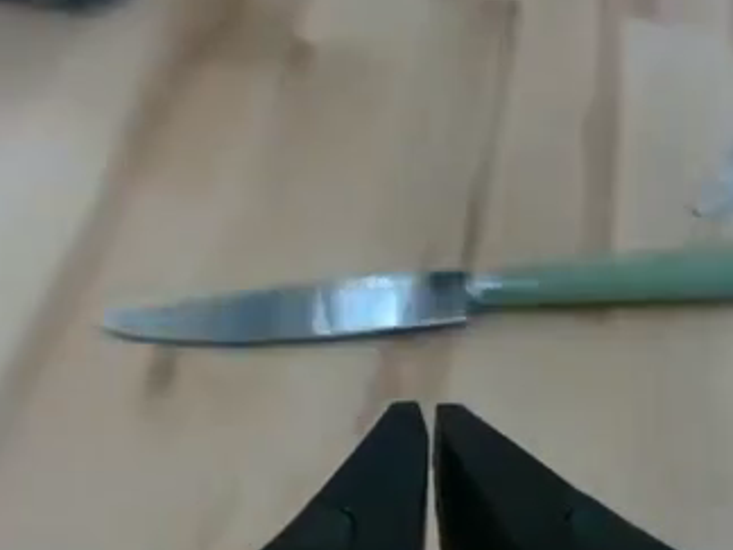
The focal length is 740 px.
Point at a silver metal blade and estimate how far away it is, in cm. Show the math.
Location: (385, 302)
Endpoints: (117, 334), (468, 294)
Span in the image = sqrt((468 - 117)^2 + (334 - 294)^2) = 353 px
Actual span: about 10.9 cm
Distance from the camera = focal length * actual span / span in the image = 740 * 10.9 / 353 = 22.8 cm
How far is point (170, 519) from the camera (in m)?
0.20
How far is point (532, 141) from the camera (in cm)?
26.6
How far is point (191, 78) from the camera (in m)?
0.29
